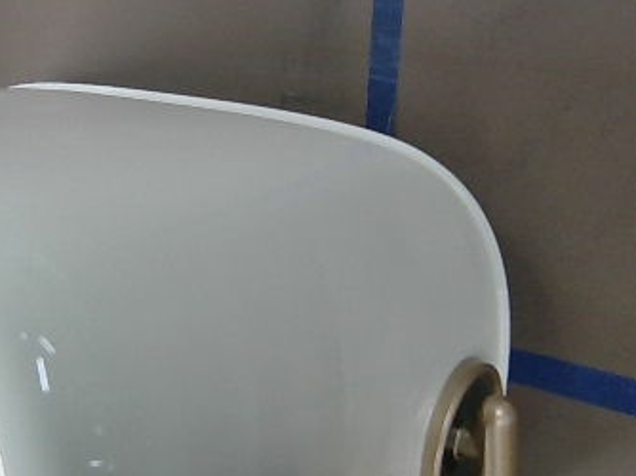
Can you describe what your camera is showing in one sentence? A large, smooth, pale surface with a curved edge fills much of the view, with a bronze-coloured fitting at the lower right and strips of blue tape on a brown surface behind it.
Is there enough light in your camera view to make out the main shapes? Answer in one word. Yes
How far away does the beige knob at (477, 448) sit from the point where this was shot? around 210 millimeters
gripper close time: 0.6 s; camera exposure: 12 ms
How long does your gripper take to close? 0.6 s
